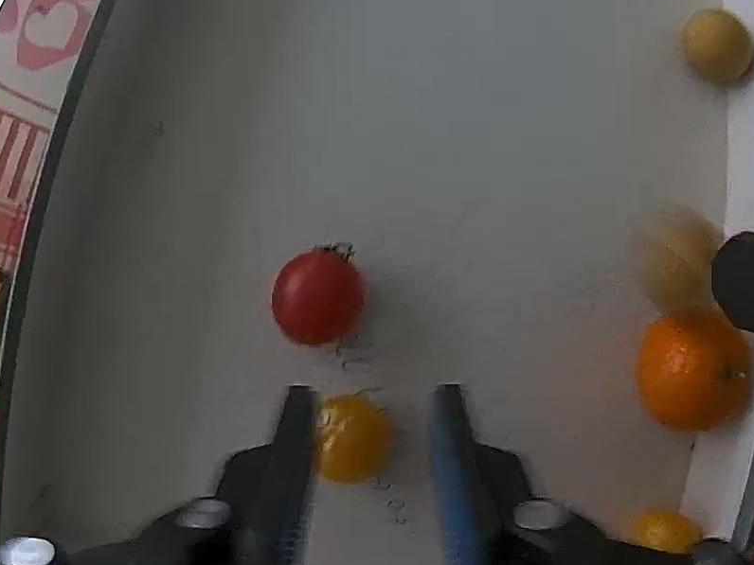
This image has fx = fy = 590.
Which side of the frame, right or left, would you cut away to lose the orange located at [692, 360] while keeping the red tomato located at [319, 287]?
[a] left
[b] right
[b] right

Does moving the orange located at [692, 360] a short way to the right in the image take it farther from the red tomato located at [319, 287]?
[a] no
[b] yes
[b] yes

